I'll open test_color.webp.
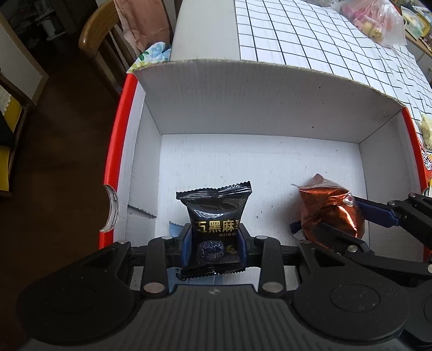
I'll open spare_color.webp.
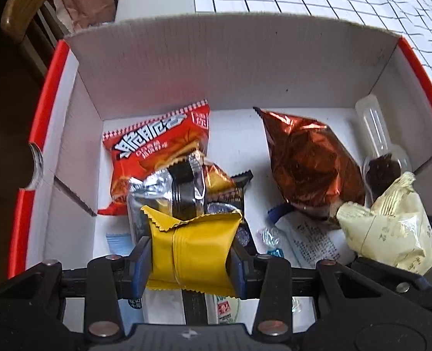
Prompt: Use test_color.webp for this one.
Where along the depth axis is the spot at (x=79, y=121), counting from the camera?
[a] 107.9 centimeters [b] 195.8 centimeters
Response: a

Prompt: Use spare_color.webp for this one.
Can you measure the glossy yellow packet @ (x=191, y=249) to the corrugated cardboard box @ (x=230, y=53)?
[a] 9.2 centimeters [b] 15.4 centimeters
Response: b

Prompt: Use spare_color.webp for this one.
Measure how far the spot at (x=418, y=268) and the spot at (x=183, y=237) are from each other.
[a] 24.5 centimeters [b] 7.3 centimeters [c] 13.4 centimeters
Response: c

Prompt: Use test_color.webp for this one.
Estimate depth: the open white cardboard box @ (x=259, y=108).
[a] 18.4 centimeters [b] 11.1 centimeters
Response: a

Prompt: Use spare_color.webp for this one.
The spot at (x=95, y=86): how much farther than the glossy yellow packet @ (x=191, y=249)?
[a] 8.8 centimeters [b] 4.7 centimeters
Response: a

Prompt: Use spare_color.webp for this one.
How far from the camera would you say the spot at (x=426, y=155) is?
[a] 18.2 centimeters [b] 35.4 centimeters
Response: a

